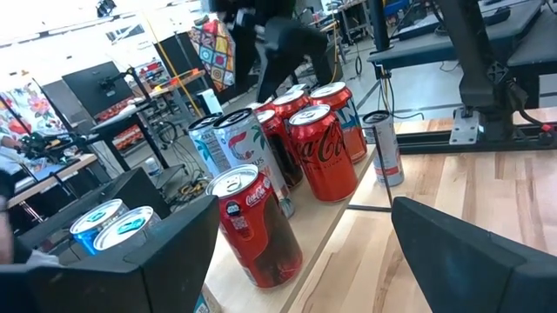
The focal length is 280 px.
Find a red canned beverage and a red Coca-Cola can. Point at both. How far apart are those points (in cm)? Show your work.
Red canned beverage: at (256, 229), depth ≈ 25.8 cm
Red Coca-Cola can: at (316, 133), depth ≈ 34.8 cm
Difference in the image plane ≈ 11.7 cm
Depth difference = 34.8 - 25.8 = 9.0 cm
Total distance = √(difference in the image plane² + depth difference²) = √(11.7² + 9.0²) = 14.8 cm
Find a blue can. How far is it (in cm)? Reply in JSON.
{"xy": [85, 229], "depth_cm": 26.6}
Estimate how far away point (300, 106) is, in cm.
45.2
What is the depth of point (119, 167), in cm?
317.9
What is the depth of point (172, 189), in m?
3.225
